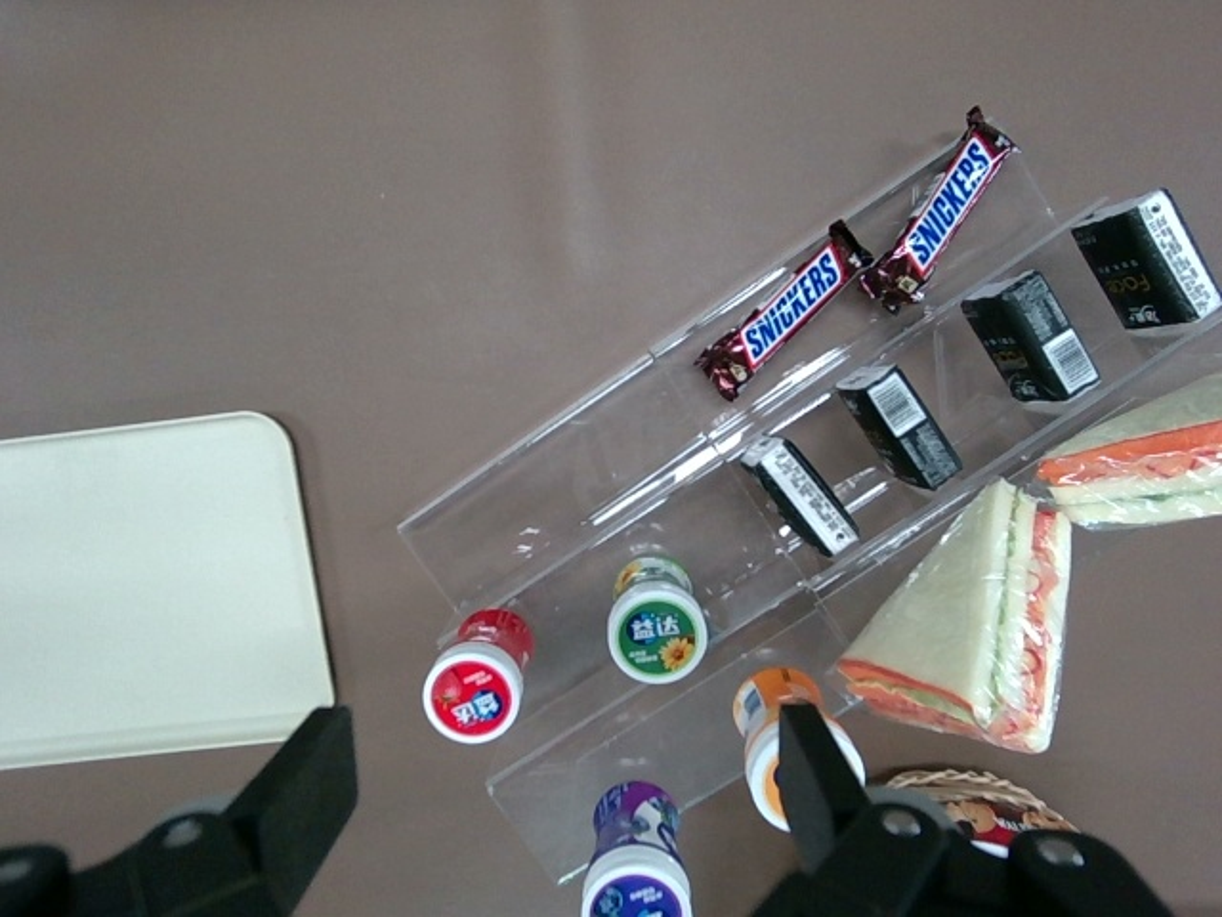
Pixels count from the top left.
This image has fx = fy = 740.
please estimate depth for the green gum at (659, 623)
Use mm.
407 mm
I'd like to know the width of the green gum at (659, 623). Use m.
0.054 m
